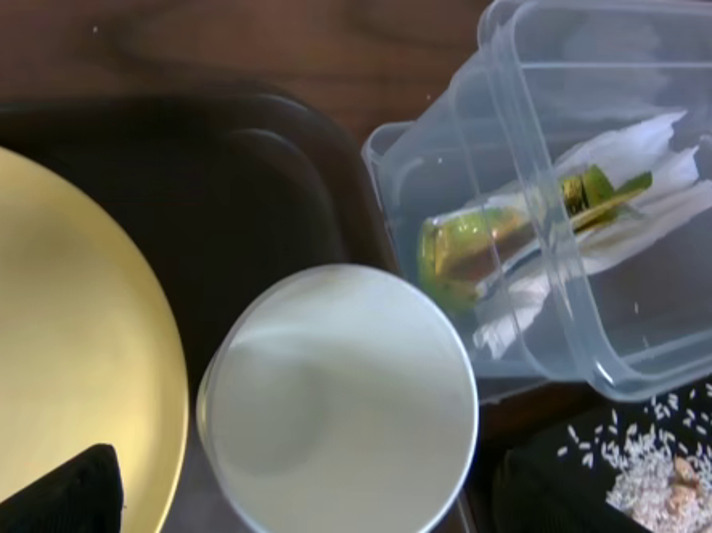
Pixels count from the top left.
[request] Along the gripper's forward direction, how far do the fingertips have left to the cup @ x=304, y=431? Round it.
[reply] Approx. 8 centimeters
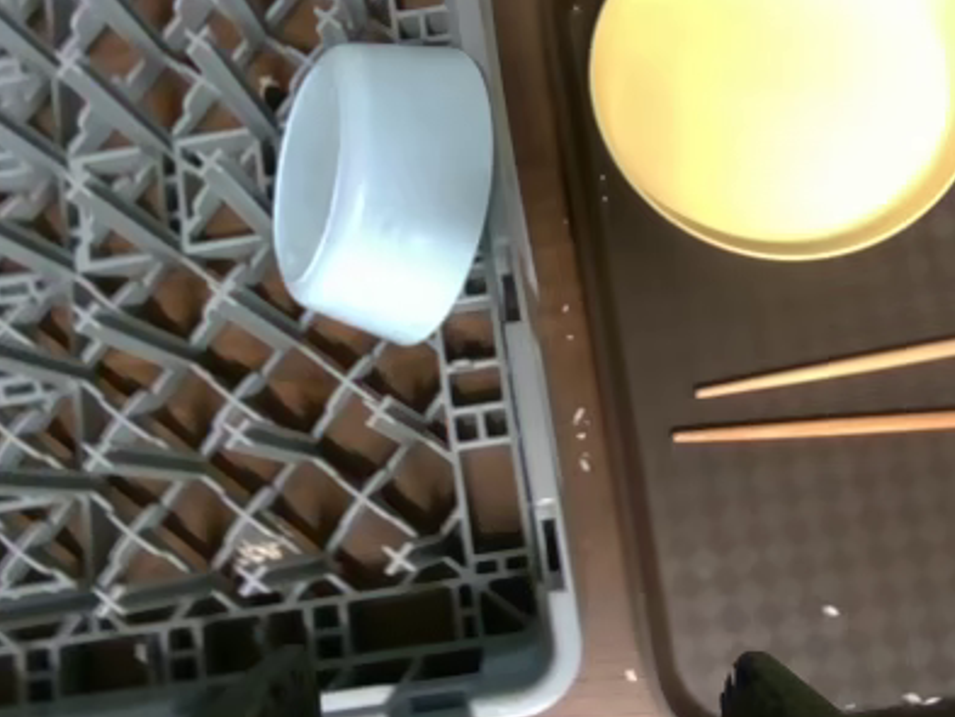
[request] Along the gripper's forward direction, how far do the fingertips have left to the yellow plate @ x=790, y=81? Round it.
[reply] Approx. 35 centimeters
